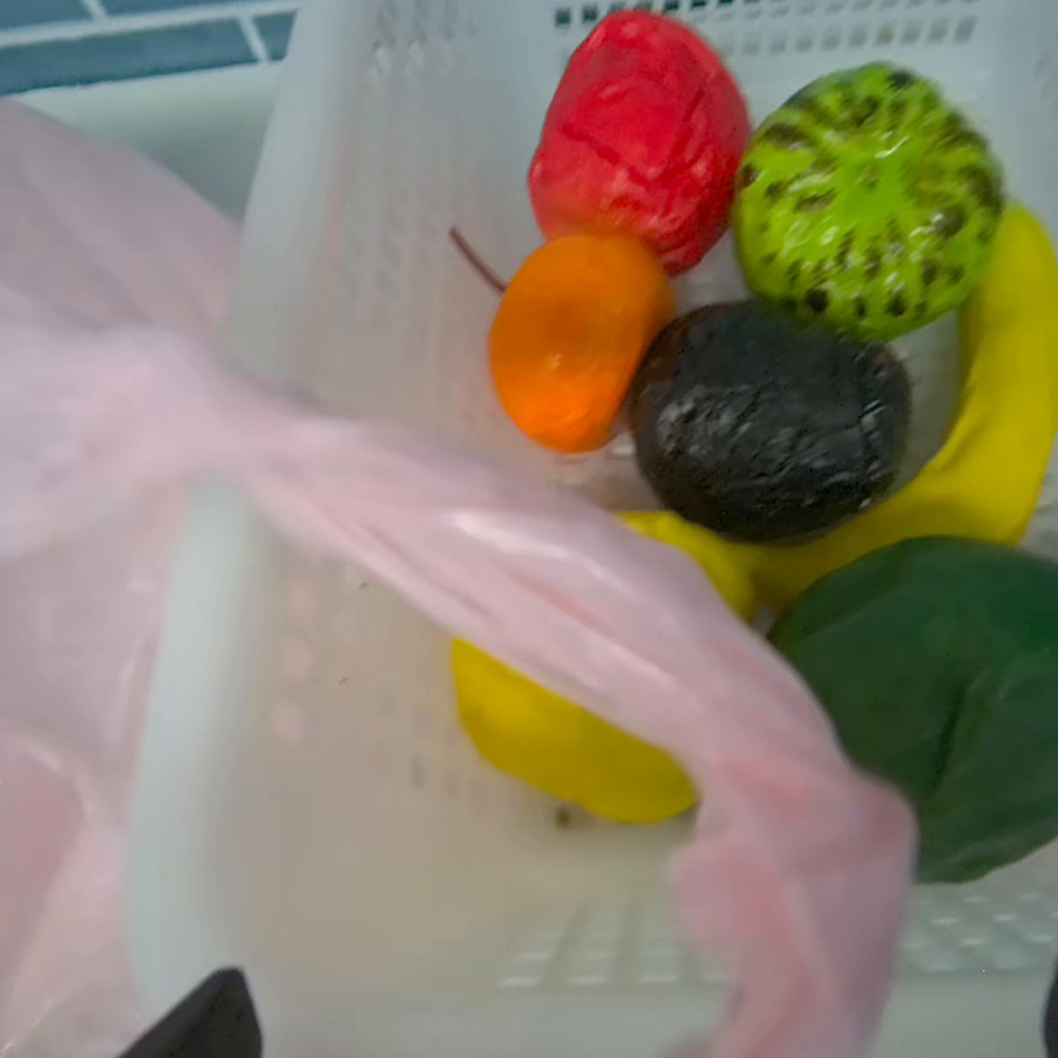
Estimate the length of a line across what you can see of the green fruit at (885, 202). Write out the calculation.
Actual span: about 7.2 cm
Endpoints: (744, 158), (993, 237)
Apparent span = sqrt((993 - 744)^2 + (237 - 158)^2) = 261 px
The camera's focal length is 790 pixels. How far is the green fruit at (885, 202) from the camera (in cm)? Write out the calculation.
Depth = focal length * actual span / apparent span = 790 * 7.2 / 261 = 21.8 cm
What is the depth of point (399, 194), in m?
0.205
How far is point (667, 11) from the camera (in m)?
0.313
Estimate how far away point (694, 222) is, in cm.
24.1
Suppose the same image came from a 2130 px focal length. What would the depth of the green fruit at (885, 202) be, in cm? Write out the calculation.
Depth = focal length * actual span / apparent span = 2130 * 7.2 / 261 = 58.8 cm
